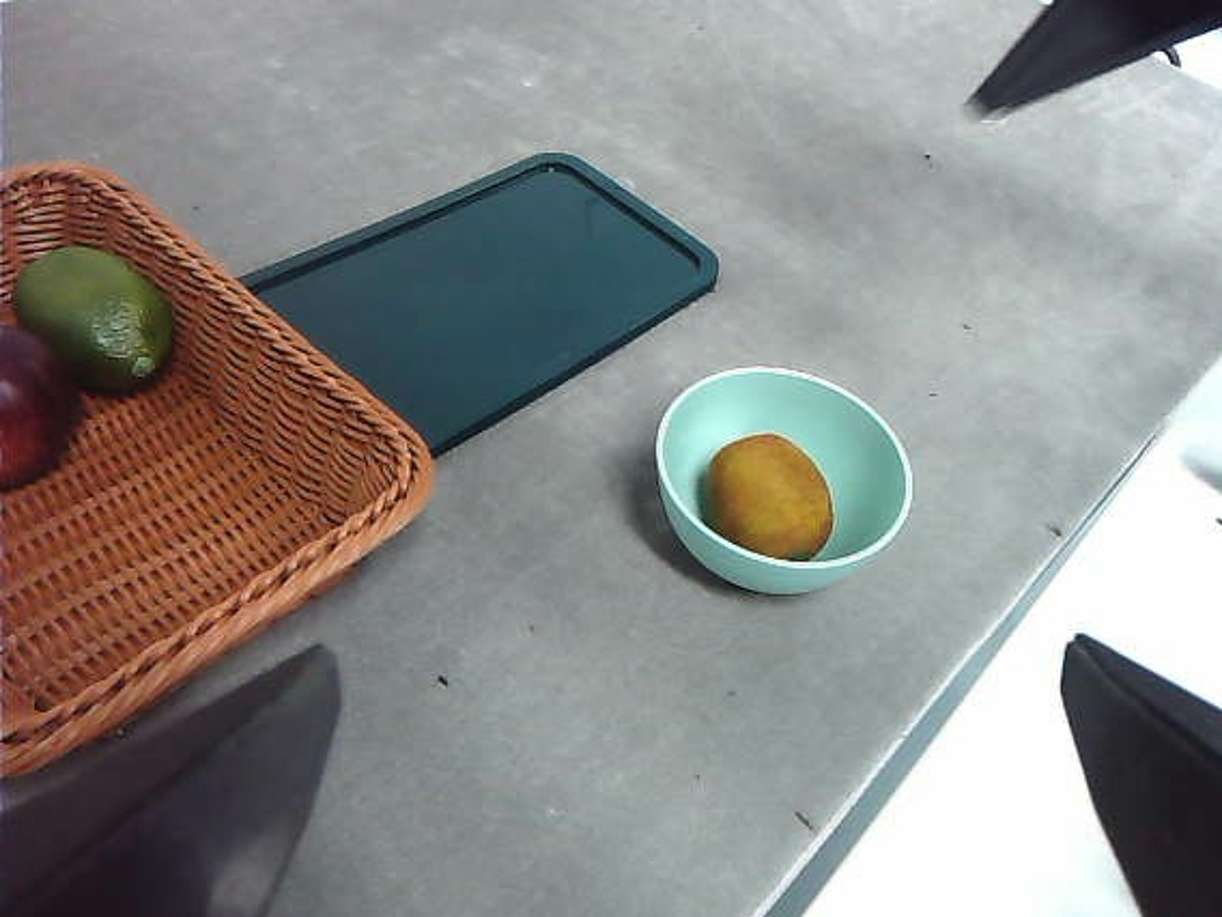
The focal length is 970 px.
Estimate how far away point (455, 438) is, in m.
0.492
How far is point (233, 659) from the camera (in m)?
0.400
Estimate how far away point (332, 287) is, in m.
0.555
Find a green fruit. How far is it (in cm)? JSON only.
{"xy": [93, 315], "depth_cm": 43.4}
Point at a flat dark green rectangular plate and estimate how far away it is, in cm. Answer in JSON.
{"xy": [485, 293], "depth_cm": 57.2}
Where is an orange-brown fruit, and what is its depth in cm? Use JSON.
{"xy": [771, 498], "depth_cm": 44.7}
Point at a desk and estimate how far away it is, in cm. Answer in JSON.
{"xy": [861, 149], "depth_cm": 75.7}
